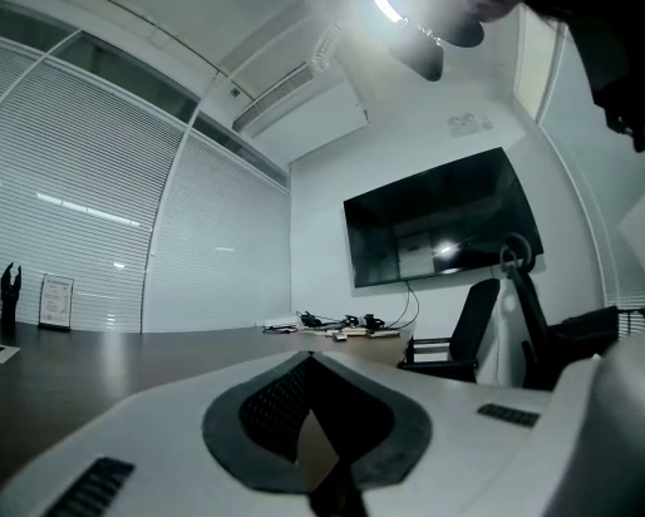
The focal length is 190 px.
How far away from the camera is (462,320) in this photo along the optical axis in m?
0.943

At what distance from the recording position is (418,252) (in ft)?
3.819

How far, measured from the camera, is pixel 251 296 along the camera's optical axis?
4.788 feet

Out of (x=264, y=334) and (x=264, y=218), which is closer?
(x=264, y=334)

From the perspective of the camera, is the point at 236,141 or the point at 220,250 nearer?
the point at 220,250

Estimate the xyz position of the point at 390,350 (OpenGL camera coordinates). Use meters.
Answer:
(0.232, -0.309, -0.586)

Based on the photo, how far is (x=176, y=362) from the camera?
41.6 cm

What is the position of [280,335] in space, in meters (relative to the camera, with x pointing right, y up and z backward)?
(-0.231, -0.432, -0.994)

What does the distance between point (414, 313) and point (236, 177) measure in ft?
5.925

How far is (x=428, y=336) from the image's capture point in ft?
3.834

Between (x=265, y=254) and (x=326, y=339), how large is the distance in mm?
1066

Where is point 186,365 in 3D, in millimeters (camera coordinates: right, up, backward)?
(-367, -296, -403)

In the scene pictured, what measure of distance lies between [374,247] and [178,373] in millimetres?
1280

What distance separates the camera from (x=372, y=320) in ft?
4.008

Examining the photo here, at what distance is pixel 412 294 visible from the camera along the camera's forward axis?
51.14 inches

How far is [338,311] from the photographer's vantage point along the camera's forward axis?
160.1 centimetres

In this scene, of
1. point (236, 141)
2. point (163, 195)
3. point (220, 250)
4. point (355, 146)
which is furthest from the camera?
point (355, 146)

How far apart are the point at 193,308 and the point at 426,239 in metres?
1.549

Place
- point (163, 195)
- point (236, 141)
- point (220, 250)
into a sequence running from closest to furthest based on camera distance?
point (163, 195) → point (220, 250) → point (236, 141)

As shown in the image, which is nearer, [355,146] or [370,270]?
[370,270]

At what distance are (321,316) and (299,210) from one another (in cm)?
116.2

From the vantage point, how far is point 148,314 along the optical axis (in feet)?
2.572

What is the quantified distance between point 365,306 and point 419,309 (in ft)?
1.372
